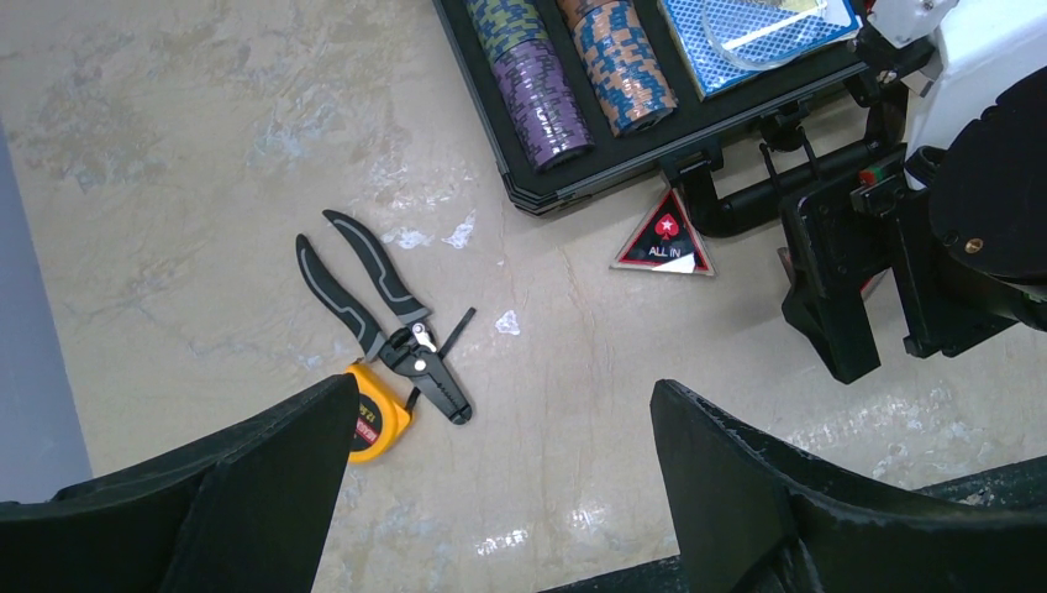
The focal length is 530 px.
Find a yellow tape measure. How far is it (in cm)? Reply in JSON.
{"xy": [383, 420], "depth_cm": 35.4}
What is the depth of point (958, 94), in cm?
19.9
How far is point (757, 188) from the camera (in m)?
0.330
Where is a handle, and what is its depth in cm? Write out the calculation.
Position in the image: (405, 305)
Edges: (339, 212), (417, 320)
Span in the image = sqrt((417 - 339)^2 + (320 - 212)^2) = 133 px
Real span: about 9.4 cm
Depth = focal length * real span / span in the image = 530 * 9.4 / 133 = 37.5 cm
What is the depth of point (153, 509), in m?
0.066
